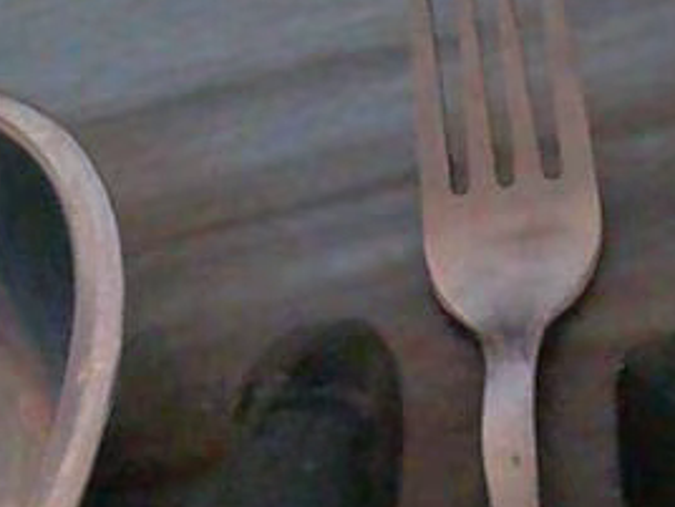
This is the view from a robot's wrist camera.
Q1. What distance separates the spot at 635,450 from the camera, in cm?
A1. 9.7 centimetres

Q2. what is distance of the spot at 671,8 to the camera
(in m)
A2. 0.149 metres

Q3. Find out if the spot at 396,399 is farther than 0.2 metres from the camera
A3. No

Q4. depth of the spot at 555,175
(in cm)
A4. 13.0 centimetres

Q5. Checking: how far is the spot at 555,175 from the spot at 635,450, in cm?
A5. 4.4 centimetres

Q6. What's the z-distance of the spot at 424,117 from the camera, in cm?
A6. 14.7 centimetres

